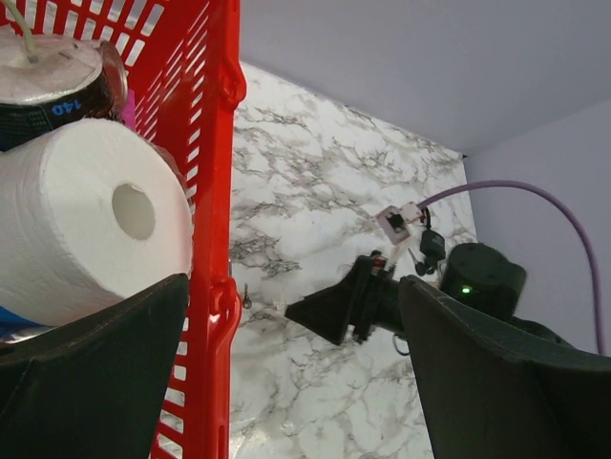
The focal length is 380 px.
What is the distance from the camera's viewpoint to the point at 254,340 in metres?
0.500

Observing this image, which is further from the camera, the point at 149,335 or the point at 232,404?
the point at 232,404

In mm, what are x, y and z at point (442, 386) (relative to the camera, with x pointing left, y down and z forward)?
(-37, 42, 103)

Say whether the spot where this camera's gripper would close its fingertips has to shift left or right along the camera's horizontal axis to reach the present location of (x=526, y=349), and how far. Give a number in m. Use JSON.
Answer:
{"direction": "right", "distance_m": 0.050}

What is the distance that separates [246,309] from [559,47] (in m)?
0.664

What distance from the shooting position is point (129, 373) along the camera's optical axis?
10.1 centimetres

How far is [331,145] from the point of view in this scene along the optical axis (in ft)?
2.251

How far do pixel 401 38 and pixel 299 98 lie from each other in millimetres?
193

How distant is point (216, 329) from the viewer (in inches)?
8.85

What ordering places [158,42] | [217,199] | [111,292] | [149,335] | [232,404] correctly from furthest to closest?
[232,404]
[158,42]
[217,199]
[111,292]
[149,335]

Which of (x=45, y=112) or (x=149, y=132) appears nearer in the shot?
(x=45, y=112)

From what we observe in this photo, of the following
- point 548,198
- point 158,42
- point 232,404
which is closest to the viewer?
point 158,42

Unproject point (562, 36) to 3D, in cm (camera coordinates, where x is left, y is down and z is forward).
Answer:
(-41.1, -31.7, 59.6)

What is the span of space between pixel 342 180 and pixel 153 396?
0.593 metres

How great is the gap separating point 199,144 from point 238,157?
28.0 centimetres

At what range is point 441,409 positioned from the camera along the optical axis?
0.103 metres

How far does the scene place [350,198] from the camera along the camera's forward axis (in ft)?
2.239

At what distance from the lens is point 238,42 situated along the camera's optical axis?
0.943ft

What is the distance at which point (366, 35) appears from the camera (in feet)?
1.873

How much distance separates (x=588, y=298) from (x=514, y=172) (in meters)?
0.333

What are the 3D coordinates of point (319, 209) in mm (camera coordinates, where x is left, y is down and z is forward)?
(-19, -40, 629)

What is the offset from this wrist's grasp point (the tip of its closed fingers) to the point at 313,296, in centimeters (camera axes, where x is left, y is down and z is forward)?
(-1.3, 5.2, 27.6)

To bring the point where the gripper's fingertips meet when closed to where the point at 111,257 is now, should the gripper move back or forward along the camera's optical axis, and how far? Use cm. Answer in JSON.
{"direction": "forward", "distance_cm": 4.0}

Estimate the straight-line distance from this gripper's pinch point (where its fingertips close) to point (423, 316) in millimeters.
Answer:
53

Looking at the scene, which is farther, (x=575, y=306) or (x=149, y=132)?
(x=575, y=306)

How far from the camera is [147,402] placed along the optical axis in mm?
113

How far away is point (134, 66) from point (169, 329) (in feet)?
1.252
